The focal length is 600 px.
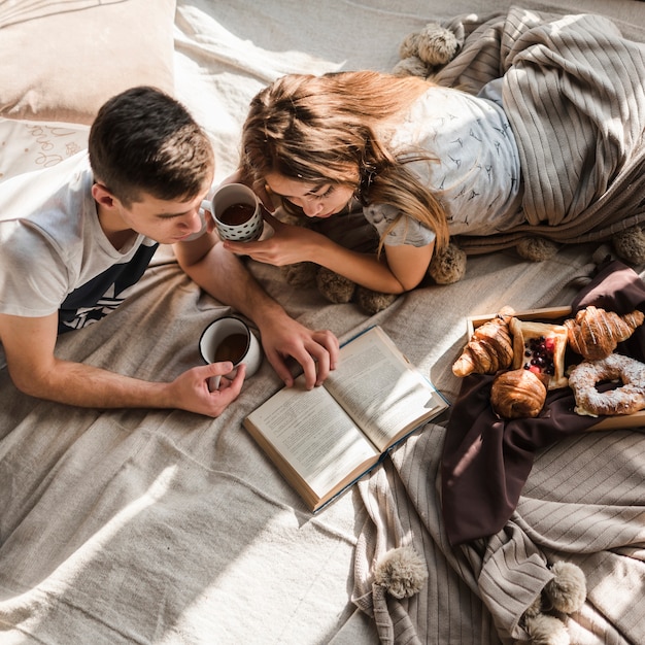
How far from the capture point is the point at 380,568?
1197 mm

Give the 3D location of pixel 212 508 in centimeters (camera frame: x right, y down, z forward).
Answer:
(-24, 40, 130)

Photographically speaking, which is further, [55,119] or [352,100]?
[55,119]

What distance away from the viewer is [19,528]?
1.31 metres

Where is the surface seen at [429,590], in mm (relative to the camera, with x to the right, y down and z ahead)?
(215, 541, 1211)

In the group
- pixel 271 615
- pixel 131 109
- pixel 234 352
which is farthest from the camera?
pixel 234 352

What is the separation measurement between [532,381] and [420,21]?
1.15 metres

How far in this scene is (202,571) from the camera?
123cm

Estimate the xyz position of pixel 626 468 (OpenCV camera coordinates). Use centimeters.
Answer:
(63, 30, 124)

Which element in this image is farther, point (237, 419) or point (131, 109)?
point (237, 419)

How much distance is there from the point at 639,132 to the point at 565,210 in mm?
237

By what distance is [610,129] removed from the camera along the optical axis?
4.37 feet

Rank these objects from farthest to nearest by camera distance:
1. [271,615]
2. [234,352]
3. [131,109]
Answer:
[234,352] → [271,615] → [131,109]

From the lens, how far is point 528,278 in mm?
1494

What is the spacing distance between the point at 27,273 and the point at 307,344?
619mm

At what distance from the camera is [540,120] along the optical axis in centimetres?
140

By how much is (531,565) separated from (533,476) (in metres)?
0.19

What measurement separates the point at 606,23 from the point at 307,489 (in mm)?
1331

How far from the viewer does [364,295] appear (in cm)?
152

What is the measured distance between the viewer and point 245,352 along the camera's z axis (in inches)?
55.7

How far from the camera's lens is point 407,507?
1298 millimetres

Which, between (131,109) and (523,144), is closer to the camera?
(131,109)

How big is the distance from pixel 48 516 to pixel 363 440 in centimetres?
71
